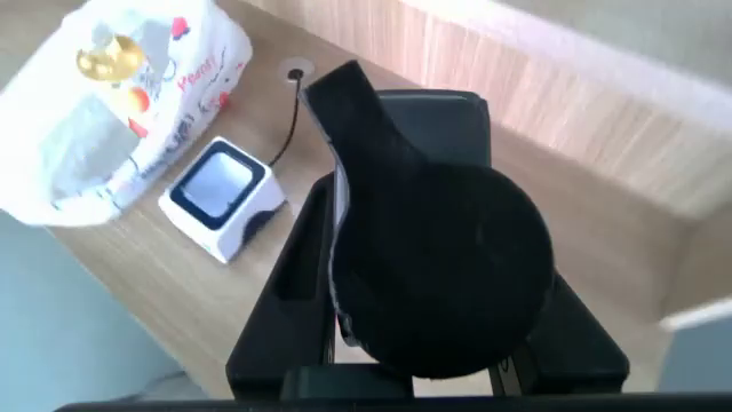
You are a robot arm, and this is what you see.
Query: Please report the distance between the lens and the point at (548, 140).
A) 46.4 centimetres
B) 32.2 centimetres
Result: A
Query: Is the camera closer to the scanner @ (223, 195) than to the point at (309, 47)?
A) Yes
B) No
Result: A
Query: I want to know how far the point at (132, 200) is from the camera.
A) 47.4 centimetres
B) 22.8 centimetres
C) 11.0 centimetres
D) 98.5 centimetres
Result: A
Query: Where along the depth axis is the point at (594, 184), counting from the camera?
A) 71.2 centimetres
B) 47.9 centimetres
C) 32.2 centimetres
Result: B
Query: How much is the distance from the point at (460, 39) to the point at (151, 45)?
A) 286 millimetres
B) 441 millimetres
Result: B
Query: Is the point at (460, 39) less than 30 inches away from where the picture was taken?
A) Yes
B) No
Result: A
